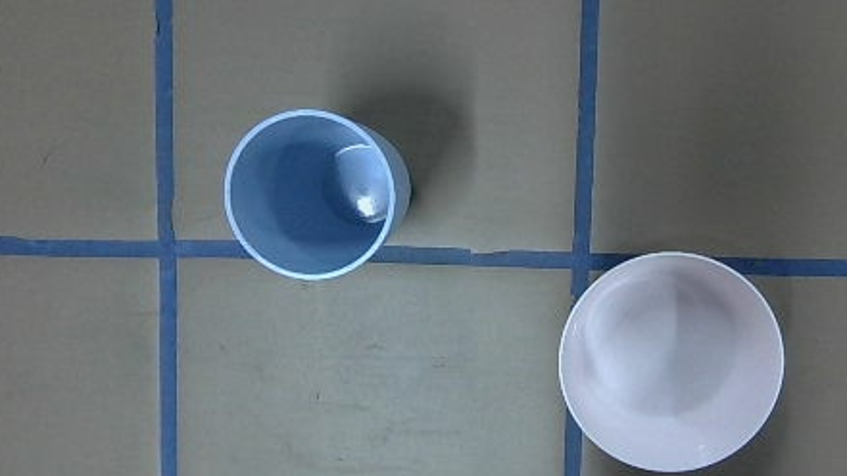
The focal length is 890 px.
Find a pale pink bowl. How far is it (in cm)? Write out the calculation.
Pixel: (671, 361)
Edge pixels: (559, 362), (784, 362)
Span in the image = 784 - 559 = 225 px
Physical span: about 12.0 cm
Distance = focal length * physical span / span in the image = 890 * 12.0 / 225 = 47.5 cm
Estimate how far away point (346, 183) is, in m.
0.512
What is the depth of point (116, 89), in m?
0.508
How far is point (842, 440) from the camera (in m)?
0.521
